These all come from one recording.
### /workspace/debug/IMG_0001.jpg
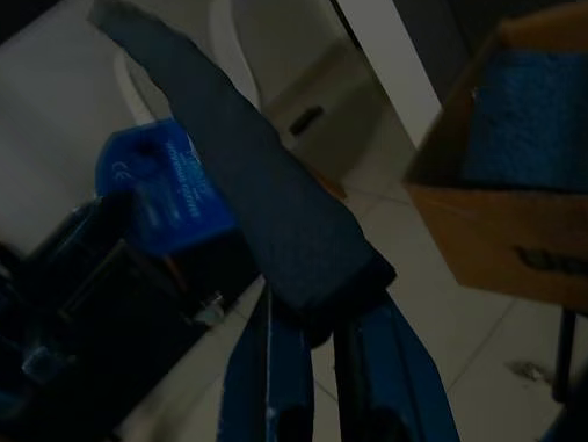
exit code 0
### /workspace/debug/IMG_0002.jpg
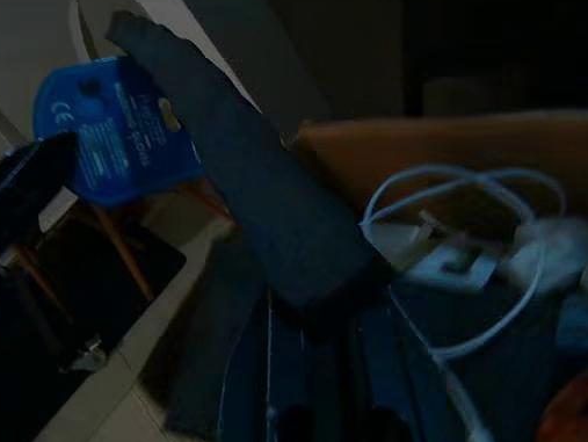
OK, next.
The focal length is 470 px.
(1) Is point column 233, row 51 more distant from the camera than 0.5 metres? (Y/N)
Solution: Y.
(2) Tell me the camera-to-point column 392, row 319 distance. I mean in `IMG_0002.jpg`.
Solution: About 0.079 metres.
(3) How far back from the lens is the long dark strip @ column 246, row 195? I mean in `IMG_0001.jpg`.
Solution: About 0.099 metres.
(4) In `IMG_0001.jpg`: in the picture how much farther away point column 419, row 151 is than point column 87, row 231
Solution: About 0.349 metres.
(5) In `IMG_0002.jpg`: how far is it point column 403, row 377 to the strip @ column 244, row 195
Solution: About 0.050 metres.
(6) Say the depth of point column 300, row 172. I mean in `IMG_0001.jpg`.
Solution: About 0.098 metres.
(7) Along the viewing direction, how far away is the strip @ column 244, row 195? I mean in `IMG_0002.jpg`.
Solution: About 0.102 metres.
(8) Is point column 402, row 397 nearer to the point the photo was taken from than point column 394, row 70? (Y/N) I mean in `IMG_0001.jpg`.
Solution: Y.
